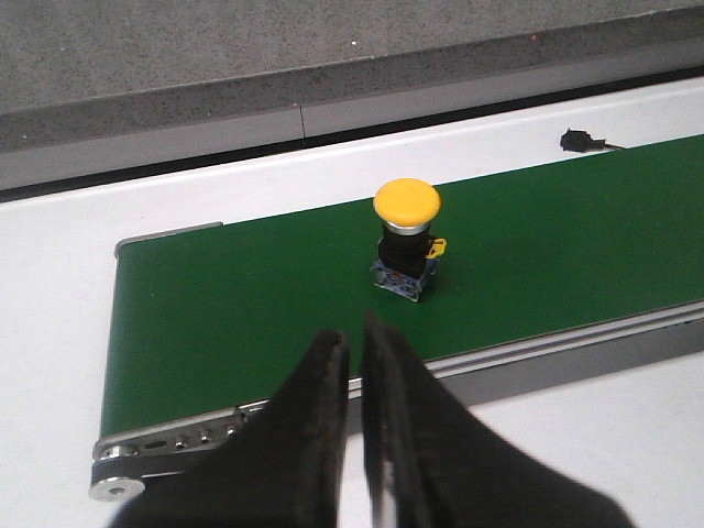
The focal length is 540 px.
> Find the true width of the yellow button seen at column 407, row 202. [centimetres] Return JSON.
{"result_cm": 3.6}
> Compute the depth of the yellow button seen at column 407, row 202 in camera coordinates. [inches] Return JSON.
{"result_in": 11.6}
